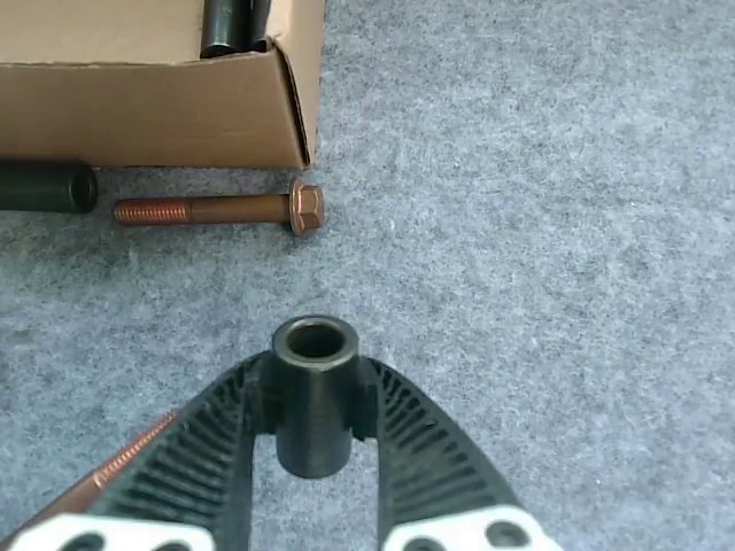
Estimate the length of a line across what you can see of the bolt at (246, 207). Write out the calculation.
Real size: about 7.3 cm
Edges: (114, 207), (323, 207)
Apparent size = 323 - 114 = 209 px
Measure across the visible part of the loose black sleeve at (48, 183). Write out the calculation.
Real size: about 1.7 cm
Edges: (47, 211), (50, 161)
Apparent size = sqrt((50 - 47)^2 + (211 - 161)^2) = 50 px
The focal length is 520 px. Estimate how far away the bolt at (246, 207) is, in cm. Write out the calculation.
Distance from the camera = focal length * real size / apparent size = 520 * 7.3 / 209 = 18.2 cm
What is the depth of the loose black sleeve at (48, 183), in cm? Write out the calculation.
Distance from the camera = focal length * real size / apparent size = 520 * 1.7 / 50 = 17.7 cm
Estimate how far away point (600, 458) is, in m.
0.163
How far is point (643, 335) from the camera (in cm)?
17.4
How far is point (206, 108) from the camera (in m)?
0.155
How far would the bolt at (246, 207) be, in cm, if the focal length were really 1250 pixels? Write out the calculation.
Distance from the camera = focal length * real size / apparent size = 1250 * 7.3 / 209 = 43.7 cm
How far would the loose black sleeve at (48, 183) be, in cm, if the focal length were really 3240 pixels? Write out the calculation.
Distance from the camera = focal length * real size / apparent size = 3240 * 1.7 / 50 = 110.2 cm
